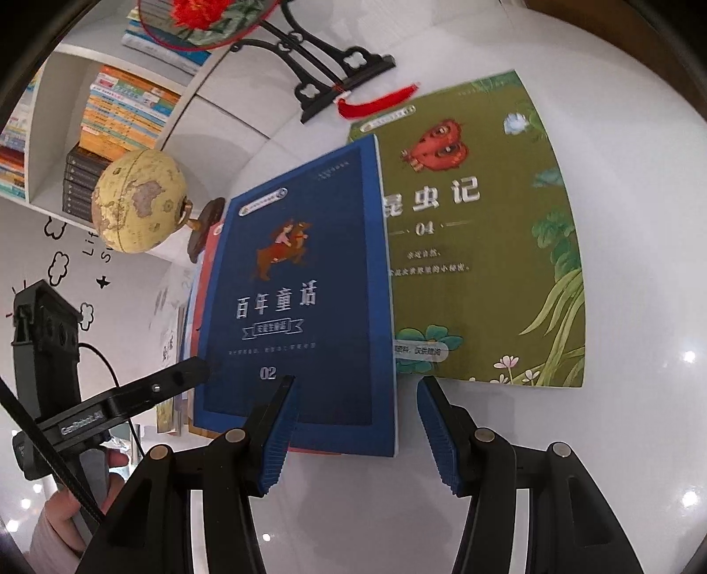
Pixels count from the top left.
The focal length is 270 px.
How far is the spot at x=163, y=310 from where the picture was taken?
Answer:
The spot at x=163, y=310 sits about 0.609 metres away.
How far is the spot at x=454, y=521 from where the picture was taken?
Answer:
The spot at x=454, y=521 sits about 0.096 metres away.
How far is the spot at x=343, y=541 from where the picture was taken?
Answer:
The spot at x=343, y=541 sits about 0.126 metres away.
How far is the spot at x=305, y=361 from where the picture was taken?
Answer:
The spot at x=305, y=361 sits about 0.159 metres away.
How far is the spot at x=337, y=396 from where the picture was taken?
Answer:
The spot at x=337, y=396 sits about 0.144 metres away.
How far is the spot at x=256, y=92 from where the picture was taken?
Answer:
The spot at x=256, y=92 sits about 0.318 metres away.
